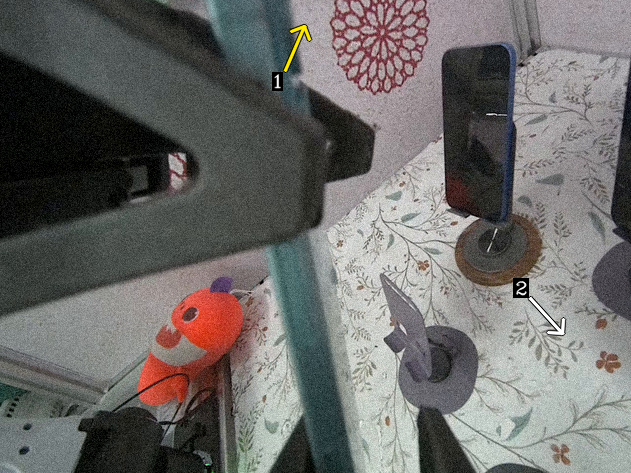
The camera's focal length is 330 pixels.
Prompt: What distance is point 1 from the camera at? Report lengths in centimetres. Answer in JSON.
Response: {"answer_cm": 48.8}

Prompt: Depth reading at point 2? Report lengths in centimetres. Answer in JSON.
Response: {"answer_cm": 26.0}

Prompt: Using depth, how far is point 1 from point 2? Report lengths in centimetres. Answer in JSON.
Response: {"answer_cm": 49.2}

